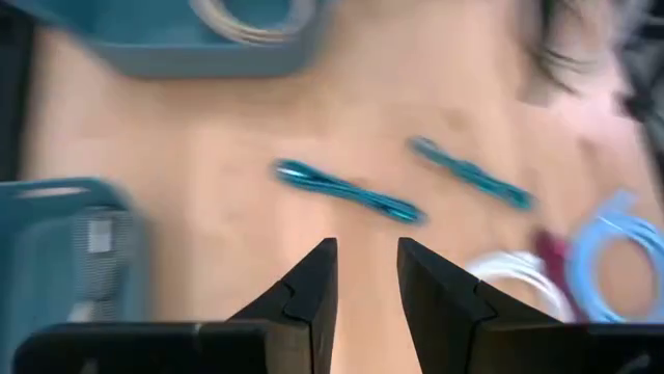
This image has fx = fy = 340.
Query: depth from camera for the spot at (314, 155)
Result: 37.3 cm
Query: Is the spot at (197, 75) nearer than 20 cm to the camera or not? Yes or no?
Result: no
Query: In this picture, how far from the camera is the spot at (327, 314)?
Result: 7.5 cm
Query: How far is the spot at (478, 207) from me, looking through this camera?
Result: 38.1 cm
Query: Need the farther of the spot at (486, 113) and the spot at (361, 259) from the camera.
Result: the spot at (486, 113)
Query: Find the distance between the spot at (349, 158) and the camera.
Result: 37.7 cm
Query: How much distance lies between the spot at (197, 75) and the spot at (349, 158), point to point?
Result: 19.1 cm
